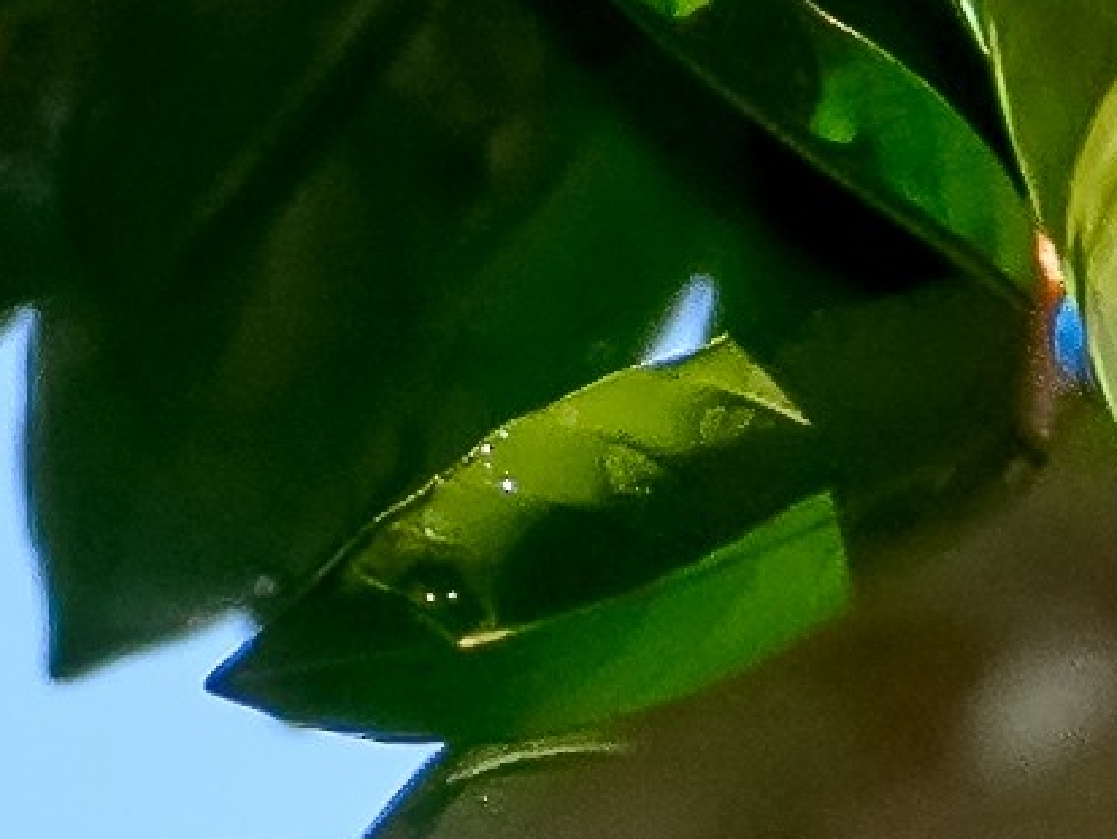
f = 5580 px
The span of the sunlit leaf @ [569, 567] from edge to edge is 2.4 centimetres.
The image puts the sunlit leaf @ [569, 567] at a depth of 43.0 centimetres.
